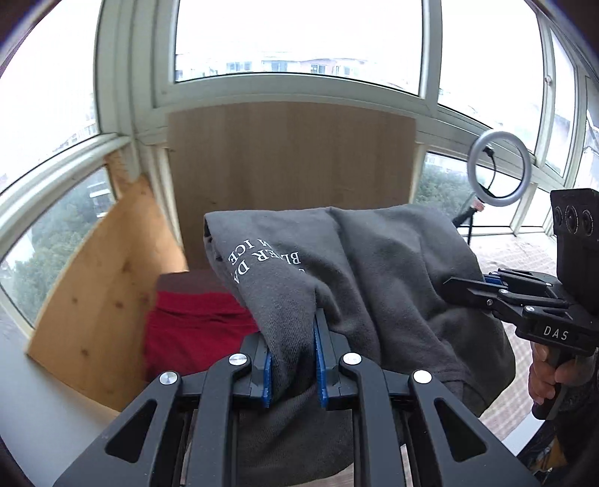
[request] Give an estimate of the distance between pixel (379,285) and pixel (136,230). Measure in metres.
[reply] Straight line: 0.377m.
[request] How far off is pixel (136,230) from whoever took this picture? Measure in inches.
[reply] Depth: 12.6in.
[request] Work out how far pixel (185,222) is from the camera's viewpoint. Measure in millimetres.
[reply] 424mm, roughly.
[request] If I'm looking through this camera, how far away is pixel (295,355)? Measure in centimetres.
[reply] Somewhere near 9.2cm.
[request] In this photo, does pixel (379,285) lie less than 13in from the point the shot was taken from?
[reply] Yes.
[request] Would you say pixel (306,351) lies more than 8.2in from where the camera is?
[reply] No.
